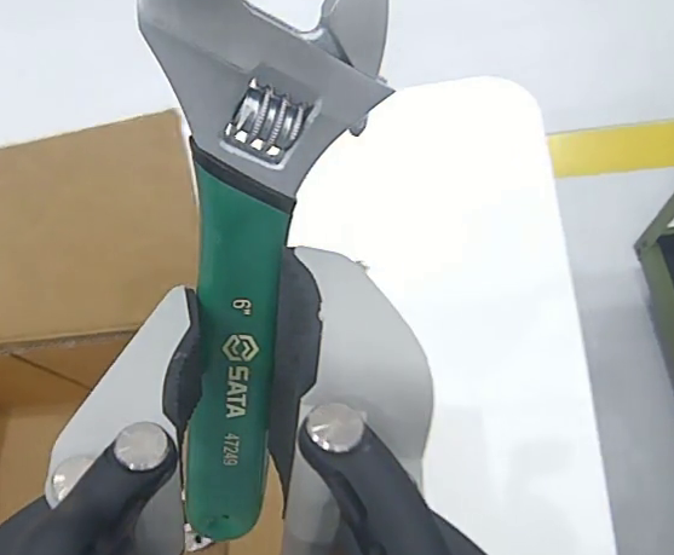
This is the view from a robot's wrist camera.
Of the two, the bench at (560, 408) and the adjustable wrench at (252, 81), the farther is the bench.
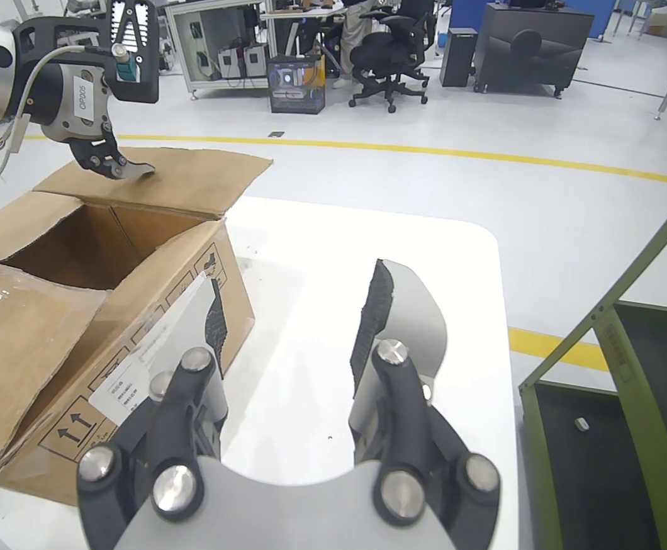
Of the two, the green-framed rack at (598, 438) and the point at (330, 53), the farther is the point at (330, 53).
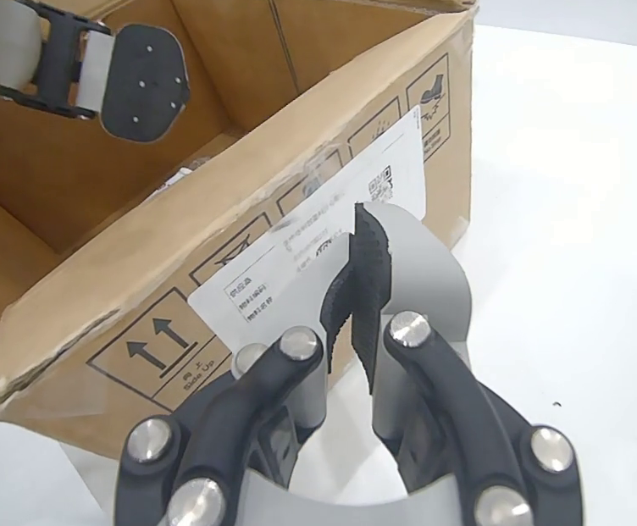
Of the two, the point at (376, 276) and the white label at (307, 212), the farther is the white label at (307, 212).
